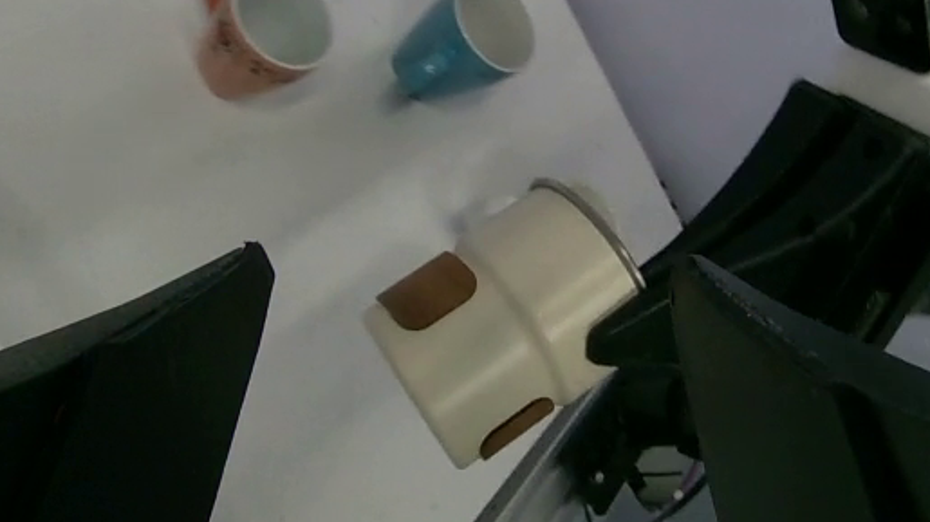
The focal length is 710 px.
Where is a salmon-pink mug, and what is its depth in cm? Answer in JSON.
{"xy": [288, 6], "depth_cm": 45.8}
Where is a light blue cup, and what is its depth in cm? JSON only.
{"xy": [459, 42], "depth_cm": 51.1}
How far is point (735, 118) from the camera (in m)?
0.787
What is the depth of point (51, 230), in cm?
39.0
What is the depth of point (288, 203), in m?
0.493
